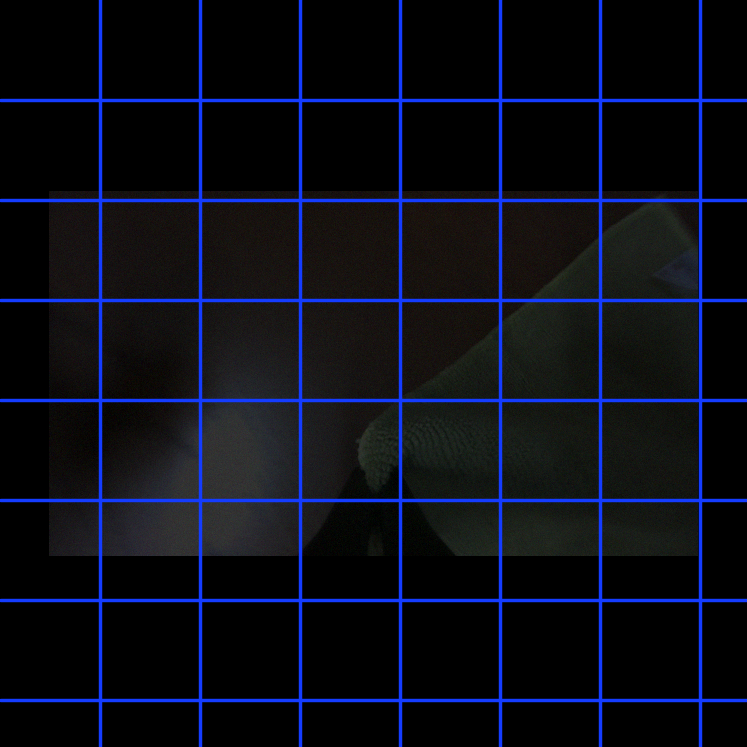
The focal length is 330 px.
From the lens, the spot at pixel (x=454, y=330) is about 7.6 inches away.
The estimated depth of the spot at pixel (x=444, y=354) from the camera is 7.6 inches.
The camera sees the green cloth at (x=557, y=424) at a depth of 7.1 inches.
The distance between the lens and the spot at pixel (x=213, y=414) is 7.8 inches.
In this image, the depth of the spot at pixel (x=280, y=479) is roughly 7.5 inches.
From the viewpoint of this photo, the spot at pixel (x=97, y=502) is 7.8 inches away.
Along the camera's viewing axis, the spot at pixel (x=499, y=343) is 7.4 inches out.
